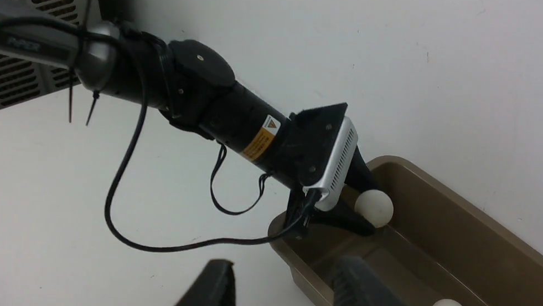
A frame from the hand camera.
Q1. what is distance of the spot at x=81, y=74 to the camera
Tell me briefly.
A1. I'd say 388 mm.

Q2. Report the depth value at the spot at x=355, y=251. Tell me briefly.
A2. Somewhere near 659 mm.

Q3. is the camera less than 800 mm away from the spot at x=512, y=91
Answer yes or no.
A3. Yes

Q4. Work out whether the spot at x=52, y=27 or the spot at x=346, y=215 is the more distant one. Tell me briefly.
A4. The more distant is the spot at x=346, y=215.

